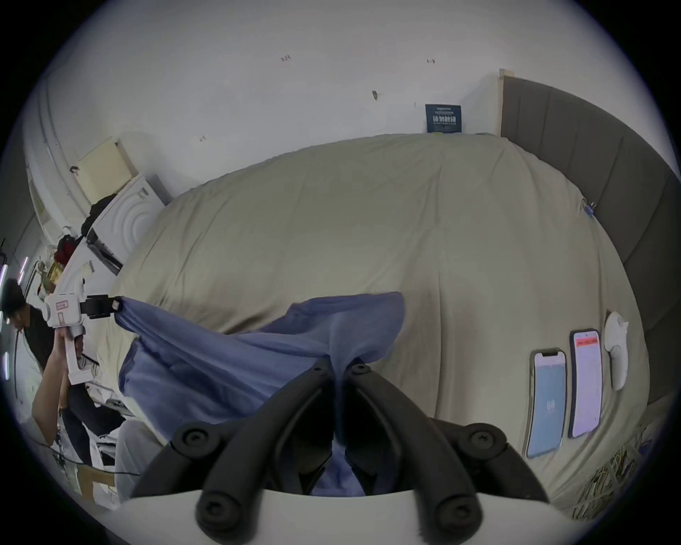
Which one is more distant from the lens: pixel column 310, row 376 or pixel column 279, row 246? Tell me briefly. It would be pixel column 279, row 246.
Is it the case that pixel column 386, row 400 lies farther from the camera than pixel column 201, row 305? No.
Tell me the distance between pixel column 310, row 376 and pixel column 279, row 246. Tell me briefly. My estimate is 345 mm.
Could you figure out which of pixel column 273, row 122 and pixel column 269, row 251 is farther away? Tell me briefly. My answer is pixel column 273, row 122.
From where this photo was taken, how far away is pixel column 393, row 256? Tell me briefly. Somewhere near 314 mm.
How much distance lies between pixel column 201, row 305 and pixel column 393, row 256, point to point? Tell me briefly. Estimated: 384 mm.
